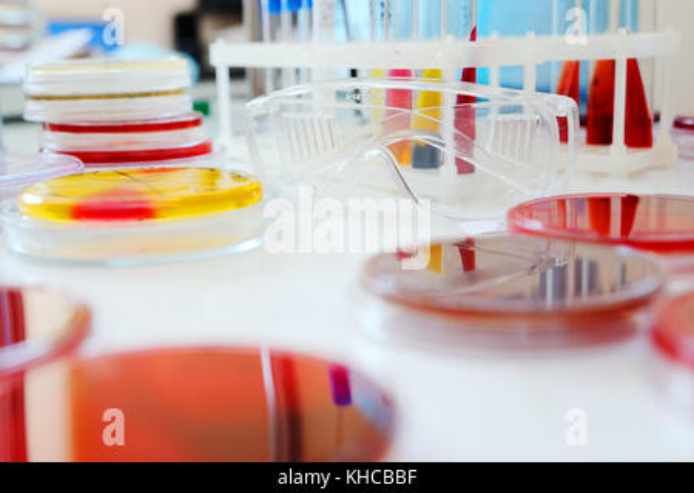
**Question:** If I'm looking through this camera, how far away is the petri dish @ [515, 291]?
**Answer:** 362 millimeters

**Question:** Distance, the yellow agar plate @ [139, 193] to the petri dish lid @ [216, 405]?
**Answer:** 139 millimeters

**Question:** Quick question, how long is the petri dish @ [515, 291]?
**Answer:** 88 millimeters

